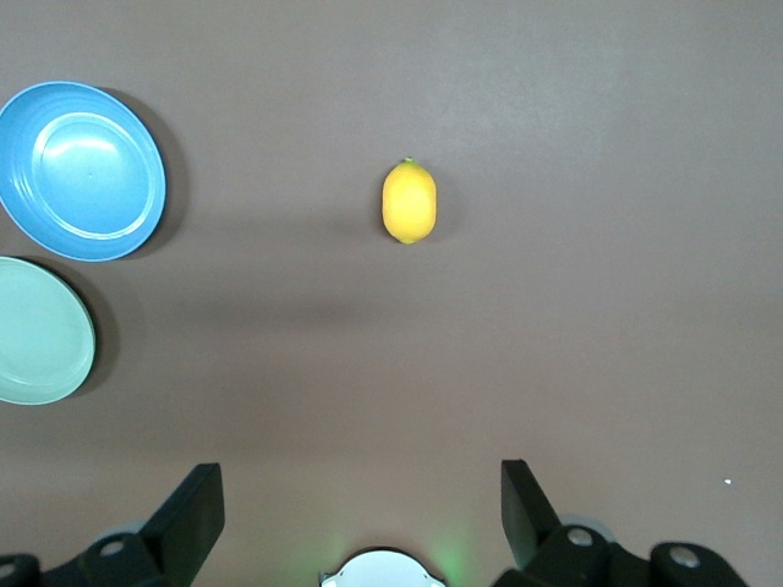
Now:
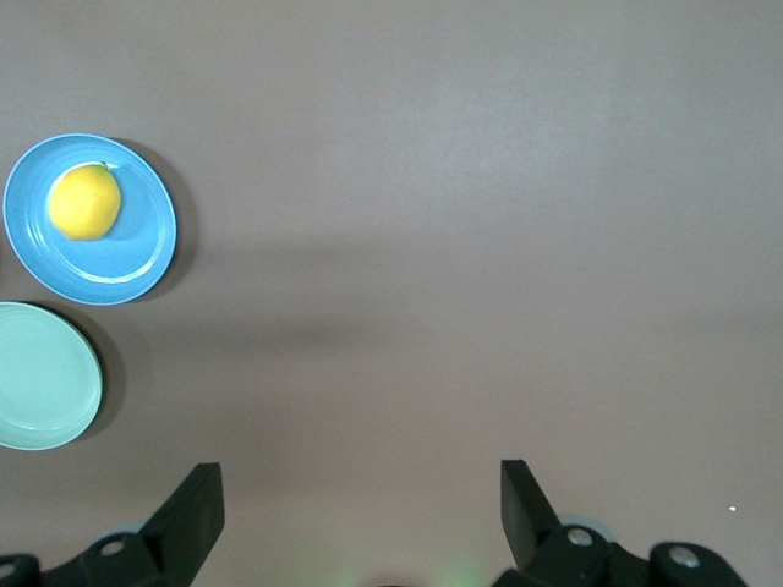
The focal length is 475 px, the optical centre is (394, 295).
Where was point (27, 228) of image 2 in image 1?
[14, 179]
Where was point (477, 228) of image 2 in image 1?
[476, 188]
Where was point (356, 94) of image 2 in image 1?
[352, 43]
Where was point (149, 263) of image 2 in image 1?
[139, 220]
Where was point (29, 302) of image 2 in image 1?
[21, 257]
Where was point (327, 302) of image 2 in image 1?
[320, 263]
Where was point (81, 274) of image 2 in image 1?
[69, 229]
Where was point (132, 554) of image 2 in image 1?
on the gripper
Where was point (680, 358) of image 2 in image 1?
[684, 329]
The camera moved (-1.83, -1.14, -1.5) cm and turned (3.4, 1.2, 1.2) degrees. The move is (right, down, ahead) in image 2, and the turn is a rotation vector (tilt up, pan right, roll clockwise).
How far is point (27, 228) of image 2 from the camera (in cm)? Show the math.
Match in image 1: (14, 179)
Lens distortion: small
Corrected for the turn = (14, 179) rotated by (-3.4, -1.2, -1.2) degrees = (0, 215)
Disparity in x = 0 - 27 = -27 px
Pixels from centre = 0 - 394 = -394 px
Depth = (focal length * move right - pixels from centre * move ahead) / disparity = (475 * (-1.83) - (-394) * (-1.5)) / (-27) = (-869.25 - 591) / (-27) = -1460.25 / (-27) = 54.1 cm
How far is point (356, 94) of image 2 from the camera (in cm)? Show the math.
Match in image 1: (352, 43)
Lens distortion: small
Corrected for the turn = (352, 43) rotated by (-3.4, -1.2, -1.2) degrees = (338, 79)
Disparity in x = 338 - 356 = -18 px
Pixels from centre = 338 - 394 = -56 px
Depth = (focal length * move right - pixels from centre * move ahead) / disparity = (475 * (-1.83) - (-56) * (-1.5)) / (-18) = (-869.25 - 84) / (-18) = -953.25 / (-18) = 53.0 cm
